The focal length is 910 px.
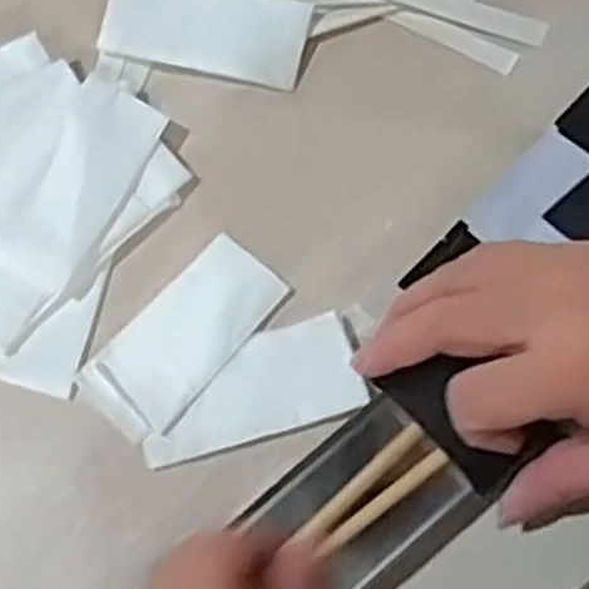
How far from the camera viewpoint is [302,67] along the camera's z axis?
0.45 meters

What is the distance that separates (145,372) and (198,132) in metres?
0.12

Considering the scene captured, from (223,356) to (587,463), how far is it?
0.15 m

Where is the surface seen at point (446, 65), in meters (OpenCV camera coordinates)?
(0.073, -0.111, 0.450)

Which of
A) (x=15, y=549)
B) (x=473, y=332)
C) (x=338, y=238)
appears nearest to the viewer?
(x=473, y=332)

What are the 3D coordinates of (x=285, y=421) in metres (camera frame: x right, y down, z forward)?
(-0.004, 0.054, 0.391)

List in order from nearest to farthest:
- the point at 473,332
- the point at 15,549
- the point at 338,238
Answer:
1. the point at 473,332
2. the point at 15,549
3. the point at 338,238

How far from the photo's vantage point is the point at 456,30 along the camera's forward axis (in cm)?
45.1

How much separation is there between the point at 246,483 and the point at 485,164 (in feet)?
0.61

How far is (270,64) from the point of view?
44.1 cm

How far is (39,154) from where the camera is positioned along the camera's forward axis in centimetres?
39.9

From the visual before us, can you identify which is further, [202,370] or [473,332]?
[202,370]

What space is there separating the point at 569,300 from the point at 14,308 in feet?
0.75

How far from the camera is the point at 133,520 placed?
38.9 cm

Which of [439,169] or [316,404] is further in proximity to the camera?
[439,169]

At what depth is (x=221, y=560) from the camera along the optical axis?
318 millimetres

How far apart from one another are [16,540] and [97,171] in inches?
6.60

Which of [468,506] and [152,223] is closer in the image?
[468,506]

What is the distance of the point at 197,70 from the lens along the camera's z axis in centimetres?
44.0

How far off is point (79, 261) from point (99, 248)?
0.01 metres

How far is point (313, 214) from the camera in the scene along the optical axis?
43.7 centimetres

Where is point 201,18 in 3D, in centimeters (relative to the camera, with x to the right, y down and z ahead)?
(-4.5, -13.4, 43.7)

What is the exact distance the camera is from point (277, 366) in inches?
15.68
